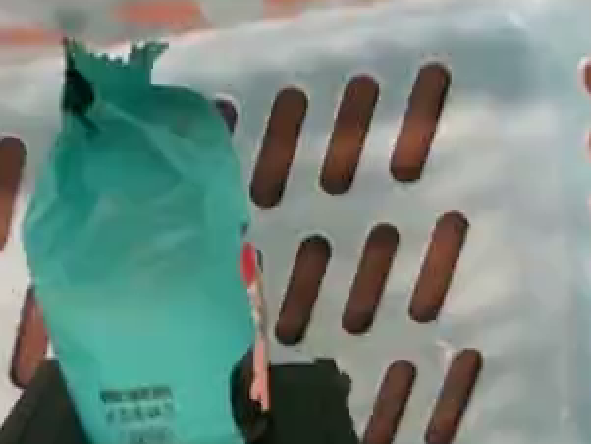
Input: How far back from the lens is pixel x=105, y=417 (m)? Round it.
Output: 0.11
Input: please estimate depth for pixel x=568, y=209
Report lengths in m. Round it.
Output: 0.24
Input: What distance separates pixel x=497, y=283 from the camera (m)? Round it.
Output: 0.25
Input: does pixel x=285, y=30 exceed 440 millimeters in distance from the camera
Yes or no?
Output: no
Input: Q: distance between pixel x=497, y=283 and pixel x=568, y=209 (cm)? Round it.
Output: 3
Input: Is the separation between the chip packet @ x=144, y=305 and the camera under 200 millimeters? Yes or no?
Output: yes
